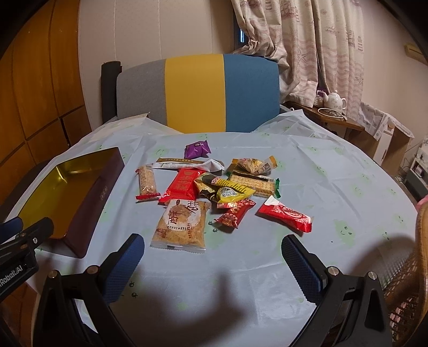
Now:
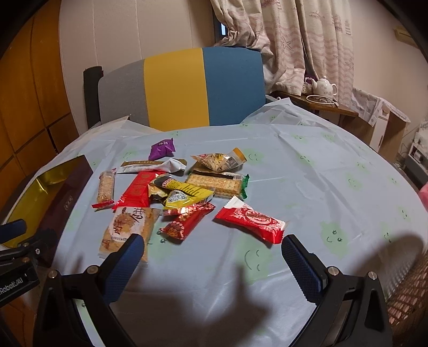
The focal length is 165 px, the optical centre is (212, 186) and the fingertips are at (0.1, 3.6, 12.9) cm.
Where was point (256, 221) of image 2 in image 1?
[292, 215]
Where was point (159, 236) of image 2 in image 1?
[211, 226]
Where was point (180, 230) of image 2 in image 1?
[235, 220]
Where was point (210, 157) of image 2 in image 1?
[248, 161]
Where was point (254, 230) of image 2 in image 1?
[289, 222]
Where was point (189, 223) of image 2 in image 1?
[239, 215]
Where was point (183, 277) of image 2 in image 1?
[235, 260]
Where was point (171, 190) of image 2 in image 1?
[221, 187]
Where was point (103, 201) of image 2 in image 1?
[148, 194]
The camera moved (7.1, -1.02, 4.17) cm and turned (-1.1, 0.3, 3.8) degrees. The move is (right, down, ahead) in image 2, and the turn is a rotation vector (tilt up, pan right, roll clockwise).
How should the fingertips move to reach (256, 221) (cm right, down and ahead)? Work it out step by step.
In image 1: (292, 215)
Lens distortion: too large to triangulate
Estimated depth ~ 19.7 cm
Right of the camera ~ 5.5 cm
Down from the camera ~ 4.4 cm
From the fingertips = (right, down, depth) - fingertips = (5.5, 4.4, 19.7) - (0.1, 3.6, 12.9) = (5.4, 0.8, 6.8) cm
Between the fingers? no
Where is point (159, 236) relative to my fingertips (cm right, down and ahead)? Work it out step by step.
In image 1: (211, 226)
Lens distortion: too large to triangulate
Estimated depth ~ 20.4 cm
Right of the camera ~ -7.1 cm
Down from the camera ~ 6.7 cm
From the fingertips = (right, down, depth) - fingertips = (-7.1, 6.7, 20.4) - (0.1, 3.6, 12.9) = (-7.2, 3.1, 7.5) cm
Between the fingers? no
